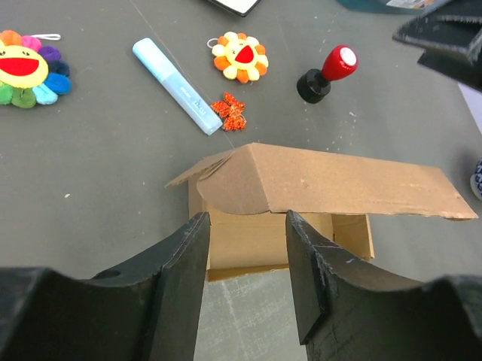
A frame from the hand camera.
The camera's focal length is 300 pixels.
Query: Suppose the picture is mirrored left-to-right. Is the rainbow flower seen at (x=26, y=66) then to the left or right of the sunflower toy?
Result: right
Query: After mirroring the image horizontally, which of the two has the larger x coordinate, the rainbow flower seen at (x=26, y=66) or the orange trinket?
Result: the rainbow flower
